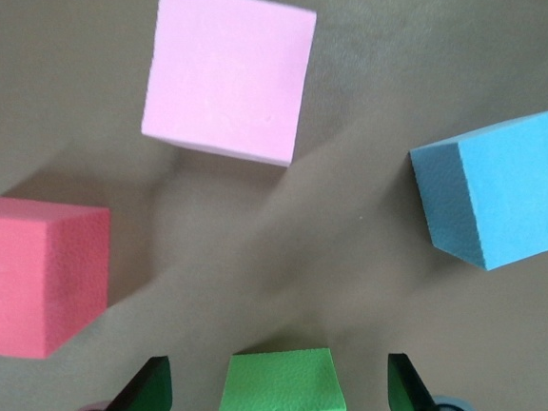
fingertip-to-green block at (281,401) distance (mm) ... 26
